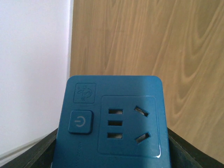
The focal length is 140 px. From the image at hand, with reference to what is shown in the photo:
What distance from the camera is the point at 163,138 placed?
0.224ft

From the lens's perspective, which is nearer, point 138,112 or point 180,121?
point 138,112

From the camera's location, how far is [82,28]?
332 millimetres

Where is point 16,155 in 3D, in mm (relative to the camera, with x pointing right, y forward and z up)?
(-245, 351, -180)

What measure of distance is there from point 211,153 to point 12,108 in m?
0.408

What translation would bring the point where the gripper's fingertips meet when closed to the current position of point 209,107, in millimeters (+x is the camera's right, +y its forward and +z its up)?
(143, 105, 2)

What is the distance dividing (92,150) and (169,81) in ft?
0.646

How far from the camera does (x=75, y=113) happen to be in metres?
0.075

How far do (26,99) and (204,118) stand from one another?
383mm

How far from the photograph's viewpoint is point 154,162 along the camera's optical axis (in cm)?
6.5

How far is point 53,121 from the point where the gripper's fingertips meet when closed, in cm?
39.3

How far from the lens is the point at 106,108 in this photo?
0.249ft

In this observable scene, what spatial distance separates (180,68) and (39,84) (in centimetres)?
33.4

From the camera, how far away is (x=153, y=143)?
68mm

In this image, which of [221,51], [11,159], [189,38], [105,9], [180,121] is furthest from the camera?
[11,159]

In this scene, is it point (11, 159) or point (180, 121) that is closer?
point (180, 121)

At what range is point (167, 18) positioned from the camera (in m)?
0.215

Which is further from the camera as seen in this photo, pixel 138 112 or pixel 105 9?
pixel 105 9

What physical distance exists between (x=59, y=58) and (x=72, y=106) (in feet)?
1.131

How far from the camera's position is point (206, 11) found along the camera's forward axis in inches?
7.27

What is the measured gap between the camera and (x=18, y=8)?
0.279m

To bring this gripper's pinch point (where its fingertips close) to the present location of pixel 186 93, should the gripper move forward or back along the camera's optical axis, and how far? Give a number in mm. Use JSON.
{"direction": "forward", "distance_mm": 121}

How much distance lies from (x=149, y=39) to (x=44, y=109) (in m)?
0.339

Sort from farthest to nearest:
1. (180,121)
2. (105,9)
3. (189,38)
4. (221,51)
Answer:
(105,9)
(180,121)
(189,38)
(221,51)

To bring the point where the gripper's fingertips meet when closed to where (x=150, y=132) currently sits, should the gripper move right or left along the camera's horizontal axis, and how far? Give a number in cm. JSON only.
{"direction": "right", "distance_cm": 1.9}

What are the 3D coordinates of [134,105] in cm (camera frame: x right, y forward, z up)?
(1.3, 7.5, -1.1)

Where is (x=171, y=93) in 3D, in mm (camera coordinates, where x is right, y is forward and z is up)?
(101, 230, -13)
